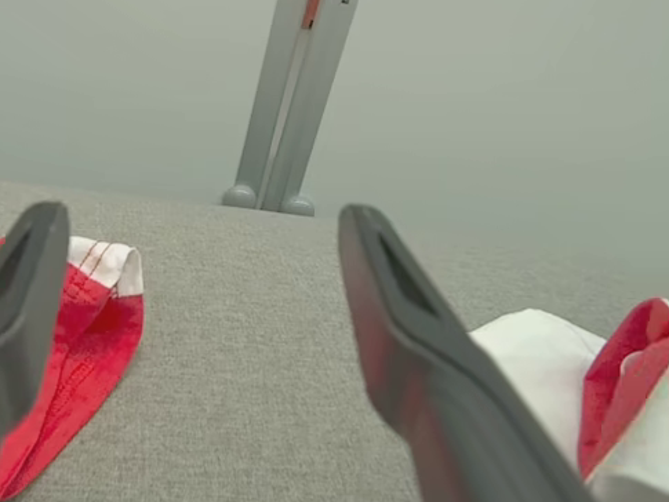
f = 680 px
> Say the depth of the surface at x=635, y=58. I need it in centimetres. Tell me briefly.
Its depth is about 82.3 centimetres.
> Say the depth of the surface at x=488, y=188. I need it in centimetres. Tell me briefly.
Its depth is about 87.0 centimetres.
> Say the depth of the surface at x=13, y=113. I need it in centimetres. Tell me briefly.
Its depth is about 66.1 centimetres.
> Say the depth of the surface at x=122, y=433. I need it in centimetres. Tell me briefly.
Its depth is about 25.8 centimetres.
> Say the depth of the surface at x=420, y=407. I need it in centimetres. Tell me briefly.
Its depth is about 8.0 centimetres.
